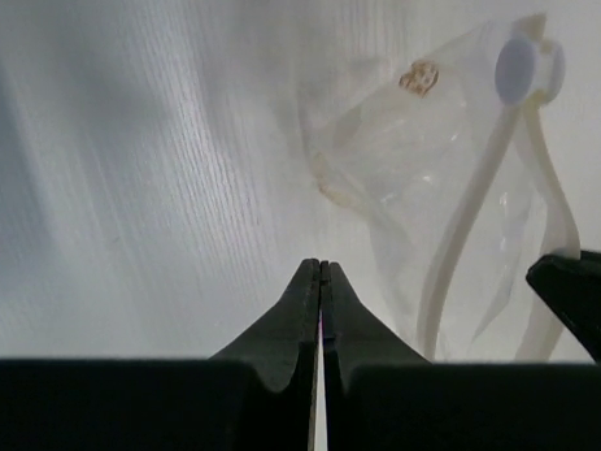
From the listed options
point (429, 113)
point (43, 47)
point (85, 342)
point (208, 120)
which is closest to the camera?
point (43, 47)

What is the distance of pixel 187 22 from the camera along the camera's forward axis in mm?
208

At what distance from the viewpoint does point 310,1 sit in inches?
8.84

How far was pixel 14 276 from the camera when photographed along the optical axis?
0.22 m

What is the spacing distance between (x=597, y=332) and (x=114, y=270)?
198 mm

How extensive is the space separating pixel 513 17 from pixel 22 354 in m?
0.30

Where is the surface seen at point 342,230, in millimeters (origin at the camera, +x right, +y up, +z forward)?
(24, -3, 284)

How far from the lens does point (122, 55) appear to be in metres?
0.20

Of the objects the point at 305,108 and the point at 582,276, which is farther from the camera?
the point at 305,108

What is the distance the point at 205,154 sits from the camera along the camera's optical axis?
23.5cm

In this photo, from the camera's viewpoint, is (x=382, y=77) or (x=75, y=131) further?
(x=382, y=77)

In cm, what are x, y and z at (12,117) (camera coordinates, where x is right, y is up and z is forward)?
(-11.0, 4.1, 19.8)

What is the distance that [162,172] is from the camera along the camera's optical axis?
0.23m

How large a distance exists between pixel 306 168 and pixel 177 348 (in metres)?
0.12

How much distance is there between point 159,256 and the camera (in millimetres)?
246

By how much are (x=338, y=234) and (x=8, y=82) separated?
0.17 metres

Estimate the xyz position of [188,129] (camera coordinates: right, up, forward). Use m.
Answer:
(-0.049, 0.043, 0.227)

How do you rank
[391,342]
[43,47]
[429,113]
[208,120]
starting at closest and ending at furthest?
1. [391,342]
2. [43,47]
3. [208,120]
4. [429,113]

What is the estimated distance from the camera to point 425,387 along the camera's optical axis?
3.2 centimetres

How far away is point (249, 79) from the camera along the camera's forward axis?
0.23 metres

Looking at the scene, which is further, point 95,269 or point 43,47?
point 95,269

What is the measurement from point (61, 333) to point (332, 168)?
15.3 centimetres

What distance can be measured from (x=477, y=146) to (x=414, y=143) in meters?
0.05
